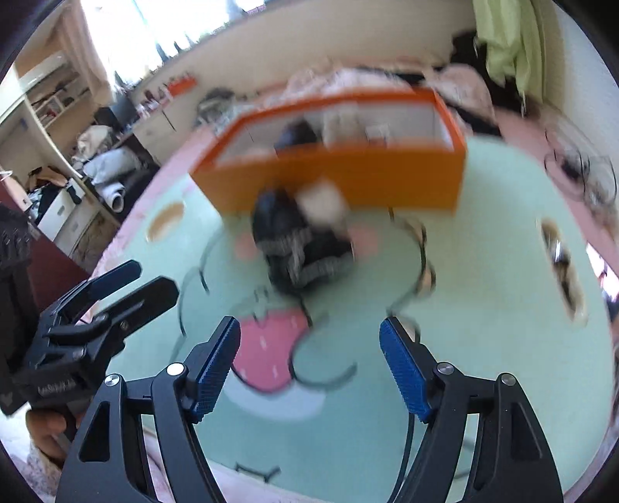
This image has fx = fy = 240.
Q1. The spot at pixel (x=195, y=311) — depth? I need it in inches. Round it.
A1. About 7 in from the camera.

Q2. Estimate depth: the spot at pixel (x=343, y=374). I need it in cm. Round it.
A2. That's 13 cm.

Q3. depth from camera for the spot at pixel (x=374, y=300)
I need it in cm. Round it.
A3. Around 15 cm.

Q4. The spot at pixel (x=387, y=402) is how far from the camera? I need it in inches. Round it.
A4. About 4 in.

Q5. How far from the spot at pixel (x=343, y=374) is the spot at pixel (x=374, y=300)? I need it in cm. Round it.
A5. I get 5 cm.

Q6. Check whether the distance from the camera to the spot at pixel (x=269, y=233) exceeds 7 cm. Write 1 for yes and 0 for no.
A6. 1

